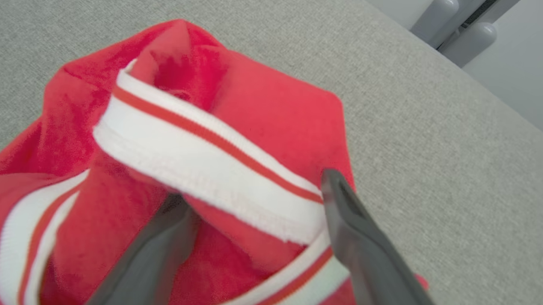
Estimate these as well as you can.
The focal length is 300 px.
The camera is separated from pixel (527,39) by 42.4 centimeters.
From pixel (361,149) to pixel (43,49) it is 22.0 centimeters.
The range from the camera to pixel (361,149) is 19.8 centimeters.
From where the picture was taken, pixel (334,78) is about 21.8 centimeters away.
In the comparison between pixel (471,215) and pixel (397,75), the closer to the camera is pixel (471,215).
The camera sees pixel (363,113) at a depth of 21.0 centimeters.
